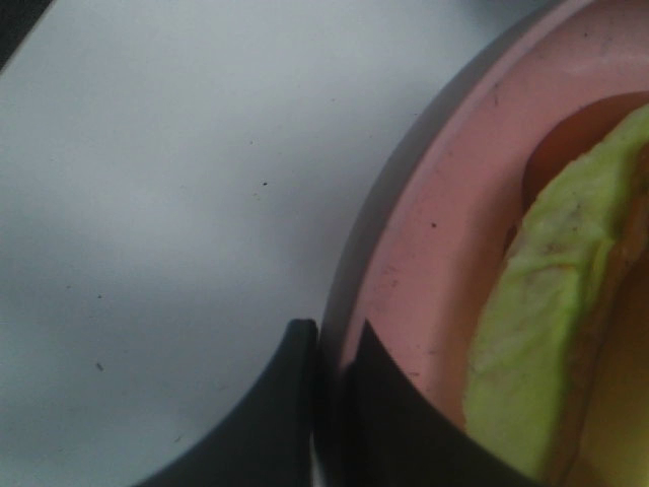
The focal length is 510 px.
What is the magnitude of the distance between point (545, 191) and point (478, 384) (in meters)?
0.047

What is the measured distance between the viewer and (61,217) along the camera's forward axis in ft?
0.626

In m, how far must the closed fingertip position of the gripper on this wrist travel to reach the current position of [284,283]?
0.121

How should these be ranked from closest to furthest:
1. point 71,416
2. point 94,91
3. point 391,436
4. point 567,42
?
point 391,436
point 567,42
point 94,91
point 71,416

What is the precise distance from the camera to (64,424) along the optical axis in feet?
0.692

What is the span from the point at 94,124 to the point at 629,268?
176mm

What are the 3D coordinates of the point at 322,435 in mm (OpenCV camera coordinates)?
(0, 40, 97)

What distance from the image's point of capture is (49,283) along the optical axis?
195mm

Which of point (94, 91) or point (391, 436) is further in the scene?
point (94, 91)

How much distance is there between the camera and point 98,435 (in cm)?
21.9

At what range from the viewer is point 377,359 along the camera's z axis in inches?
3.73

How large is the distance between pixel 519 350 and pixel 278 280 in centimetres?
13.7

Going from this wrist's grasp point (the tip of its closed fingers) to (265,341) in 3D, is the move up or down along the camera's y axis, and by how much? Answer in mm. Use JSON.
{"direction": "down", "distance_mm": 25}

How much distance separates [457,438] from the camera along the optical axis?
0.070 meters

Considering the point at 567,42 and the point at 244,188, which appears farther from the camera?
the point at 244,188

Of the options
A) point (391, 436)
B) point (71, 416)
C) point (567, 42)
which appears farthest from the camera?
point (71, 416)

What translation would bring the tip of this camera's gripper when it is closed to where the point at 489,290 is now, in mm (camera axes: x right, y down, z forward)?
(42, -14, 8)

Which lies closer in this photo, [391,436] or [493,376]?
[391,436]

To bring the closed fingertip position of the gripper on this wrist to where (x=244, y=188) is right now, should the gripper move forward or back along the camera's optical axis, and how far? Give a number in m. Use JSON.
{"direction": "forward", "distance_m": 0.098}

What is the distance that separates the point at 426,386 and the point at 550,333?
0.032m

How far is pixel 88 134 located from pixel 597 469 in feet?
0.609

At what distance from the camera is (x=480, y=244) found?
0.126 metres

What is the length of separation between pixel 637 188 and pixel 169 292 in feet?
0.570

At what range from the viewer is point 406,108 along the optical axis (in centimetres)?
24.3

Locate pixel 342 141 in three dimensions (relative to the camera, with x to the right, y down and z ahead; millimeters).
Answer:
(8, -38, 233)

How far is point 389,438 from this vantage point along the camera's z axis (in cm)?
7.0

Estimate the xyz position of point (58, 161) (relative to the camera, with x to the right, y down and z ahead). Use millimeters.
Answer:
(-97, -23, 186)
